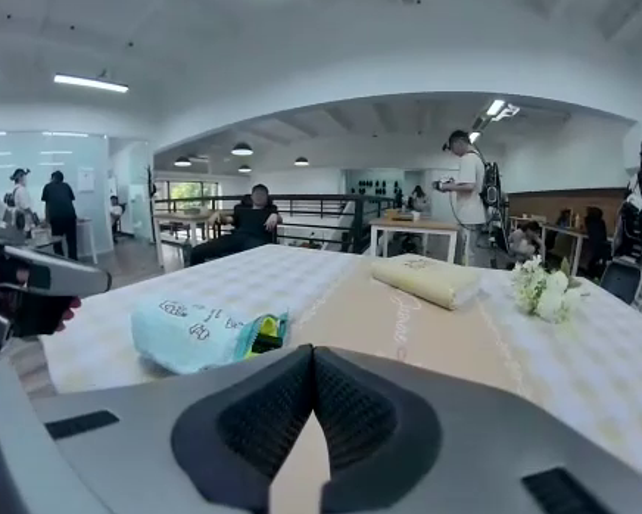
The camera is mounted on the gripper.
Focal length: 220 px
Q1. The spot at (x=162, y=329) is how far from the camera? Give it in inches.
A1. Looks like 8.9 inches.

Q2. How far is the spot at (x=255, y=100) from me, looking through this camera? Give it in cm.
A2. About 285.2 centimeters.

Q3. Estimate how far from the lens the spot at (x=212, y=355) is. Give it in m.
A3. It's roughly 0.219 meters from the lens.

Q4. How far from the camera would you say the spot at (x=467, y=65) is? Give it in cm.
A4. 175.9 centimeters.

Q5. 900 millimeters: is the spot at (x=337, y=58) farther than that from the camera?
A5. yep

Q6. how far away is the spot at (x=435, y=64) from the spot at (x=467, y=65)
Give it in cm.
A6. They're about 38.4 centimeters apart.

